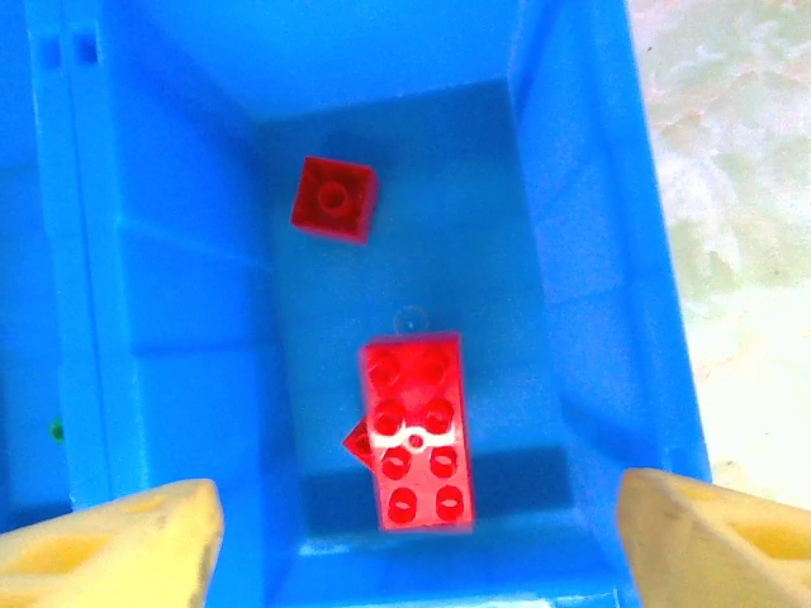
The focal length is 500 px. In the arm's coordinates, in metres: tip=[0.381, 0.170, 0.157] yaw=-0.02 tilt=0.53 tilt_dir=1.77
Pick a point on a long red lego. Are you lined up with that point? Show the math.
Long red lego: at (412, 376)
Spot straight below the gripper: (445, 428)
Gap right in the picture ≈ -0.011 m
Gap up in the picture ≈ 0.018 m
Picture right, in the arm's axes = (cos(yaw), sin(yaw)) = (cos(-0.02), sin(-0.02)) = (1.000, -0.020)
Picture up, in the arm's axes = (-sin(yaw), cos(yaw)) = (0.020, 1.000)
Move = gap right · picture right + gap up · picture up = -0.011 · (1.000, -0.020) + 0.018 · (0.020, 1.000) = (-0.011, 0.018) m
New position = tip + move = (0.381, 0.170) + (-0.011, 0.018) = (0.370, 0.188) m
Distance to move = √((-0.011)² + 0.018²) = 0.021 m
Lined up (within 0.02 m)? 0.021 ≥ 0.02, so no
